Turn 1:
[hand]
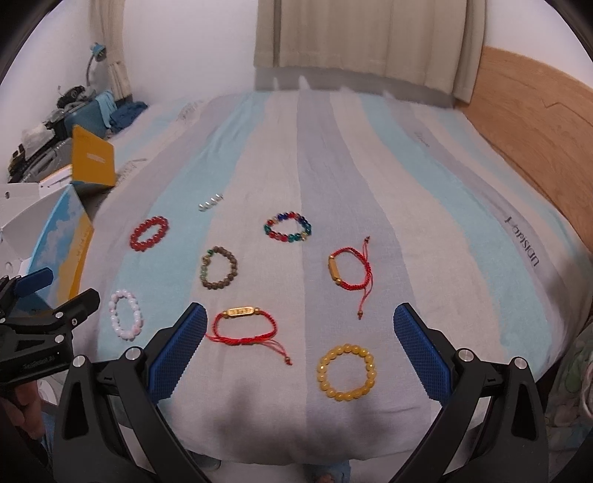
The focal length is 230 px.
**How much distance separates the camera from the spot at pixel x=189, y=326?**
About 8.8 cm from the camera.

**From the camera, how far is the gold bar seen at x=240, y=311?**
Its depth is about 24.6 cm.

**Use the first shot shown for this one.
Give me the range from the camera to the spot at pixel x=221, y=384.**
Looks like 19.1 cm.

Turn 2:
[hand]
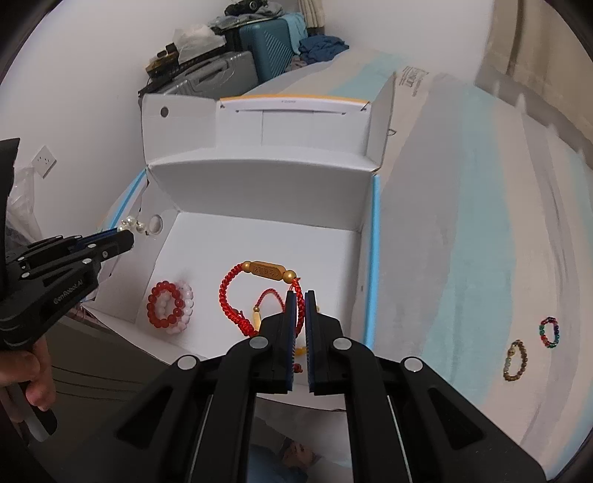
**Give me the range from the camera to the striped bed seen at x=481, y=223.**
I'd say 32.8 cm.

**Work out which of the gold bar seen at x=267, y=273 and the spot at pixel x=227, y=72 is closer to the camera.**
The nearer one is the gold bar seen at x=267, y=273.

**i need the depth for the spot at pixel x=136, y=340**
Its depth is about 17.5 cm.

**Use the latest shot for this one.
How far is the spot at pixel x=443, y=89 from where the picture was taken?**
The camera is 61.8 cm from the spot at pixel x=443, y=89.

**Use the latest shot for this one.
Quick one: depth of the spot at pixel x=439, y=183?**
Around 38.4 cm.

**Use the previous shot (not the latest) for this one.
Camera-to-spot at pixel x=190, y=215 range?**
It's roughly 36.1 cm from the lens.

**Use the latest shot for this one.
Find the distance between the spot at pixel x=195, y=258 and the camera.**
33.2 cm or so.

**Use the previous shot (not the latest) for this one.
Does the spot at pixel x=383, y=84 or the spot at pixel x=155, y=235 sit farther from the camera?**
My answer is the spot at pixel x=383, y=84.

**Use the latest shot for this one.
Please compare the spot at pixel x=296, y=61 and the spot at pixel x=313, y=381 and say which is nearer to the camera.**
The spot at pixel x=313, y=381 is closer to the camera.

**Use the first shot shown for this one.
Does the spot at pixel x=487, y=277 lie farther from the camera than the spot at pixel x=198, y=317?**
yep

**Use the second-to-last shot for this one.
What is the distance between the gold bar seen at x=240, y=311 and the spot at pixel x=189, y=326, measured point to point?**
I get 16.5 cm.

